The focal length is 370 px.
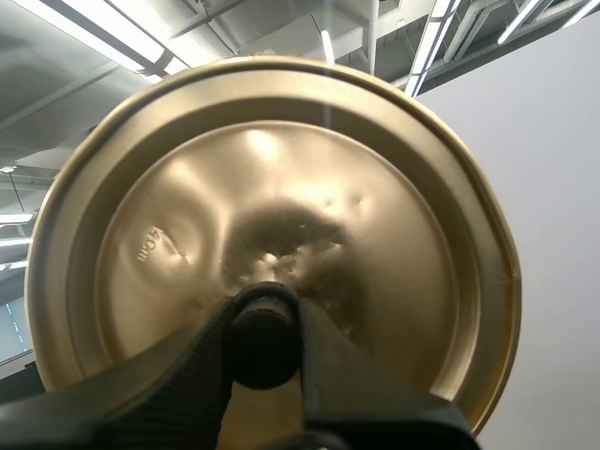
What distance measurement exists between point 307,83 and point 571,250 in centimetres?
43.6

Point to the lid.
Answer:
[282, 187]

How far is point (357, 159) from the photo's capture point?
0.517ft

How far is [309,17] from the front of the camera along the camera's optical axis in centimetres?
324.9

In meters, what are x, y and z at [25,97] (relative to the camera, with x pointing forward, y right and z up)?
(2.909, -2.243, 0.991)

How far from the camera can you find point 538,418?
1.487 feet

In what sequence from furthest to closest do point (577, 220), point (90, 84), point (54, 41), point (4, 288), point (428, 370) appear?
point (4, 288)
point (90, 84)
point (54, 41)
point (577, 220)
point (428, 370)

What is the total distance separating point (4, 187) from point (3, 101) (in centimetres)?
151.6

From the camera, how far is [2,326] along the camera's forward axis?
4.033 metres

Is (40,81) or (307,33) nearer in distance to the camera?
(40,81)

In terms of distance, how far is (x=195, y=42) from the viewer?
10.179ft

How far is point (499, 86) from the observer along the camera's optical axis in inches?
17.23

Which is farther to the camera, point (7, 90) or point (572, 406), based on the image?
point (7, 90)

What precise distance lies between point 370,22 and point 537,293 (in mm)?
3794

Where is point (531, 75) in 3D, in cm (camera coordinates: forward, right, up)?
(43.1, 26.9, 17.2)

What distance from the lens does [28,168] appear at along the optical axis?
414.8 centimetres

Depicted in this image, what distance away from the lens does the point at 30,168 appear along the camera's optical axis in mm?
4174

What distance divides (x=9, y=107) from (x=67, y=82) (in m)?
0.514
